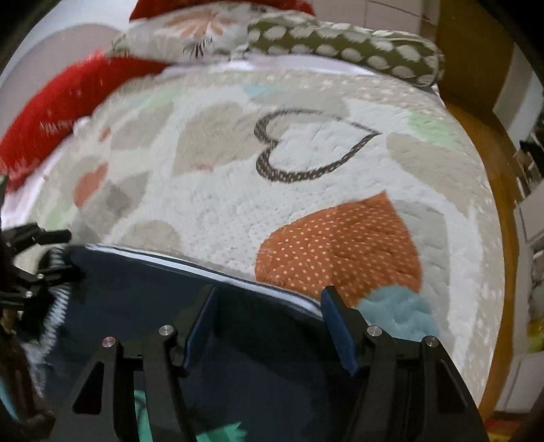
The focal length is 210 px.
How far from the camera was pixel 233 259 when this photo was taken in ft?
0.47

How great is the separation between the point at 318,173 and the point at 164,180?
14.8 cm

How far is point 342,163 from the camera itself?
0.528 feet

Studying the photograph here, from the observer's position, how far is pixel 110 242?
6.55 inches

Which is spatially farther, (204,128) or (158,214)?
(204,128)

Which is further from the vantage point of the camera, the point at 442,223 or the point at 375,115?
the point at 375,115

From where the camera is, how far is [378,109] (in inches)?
7.71

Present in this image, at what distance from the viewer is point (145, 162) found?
0.21 metres

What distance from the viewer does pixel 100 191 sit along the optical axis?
204 mm

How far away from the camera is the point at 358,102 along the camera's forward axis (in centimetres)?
20.7

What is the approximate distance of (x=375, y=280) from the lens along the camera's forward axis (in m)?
0.12

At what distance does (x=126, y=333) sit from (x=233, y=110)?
257mm

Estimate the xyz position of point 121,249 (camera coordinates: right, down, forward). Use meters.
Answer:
(-0.133, 0.013, 0.155)

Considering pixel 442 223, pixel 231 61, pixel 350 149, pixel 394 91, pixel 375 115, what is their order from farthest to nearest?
pixel 231 61
pixel 394 91
pixel 375 115
pixel 350 149
pixel 442 223

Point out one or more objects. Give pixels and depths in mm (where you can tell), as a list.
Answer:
- wooden floor (503, 190)
- quilted bedspread (306, 177): 162 mm
- pants (170, 299): 129 mm

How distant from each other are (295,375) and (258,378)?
0.02 m

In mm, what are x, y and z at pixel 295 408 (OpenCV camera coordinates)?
(16, 105, 93)

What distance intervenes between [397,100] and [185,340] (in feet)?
1.11
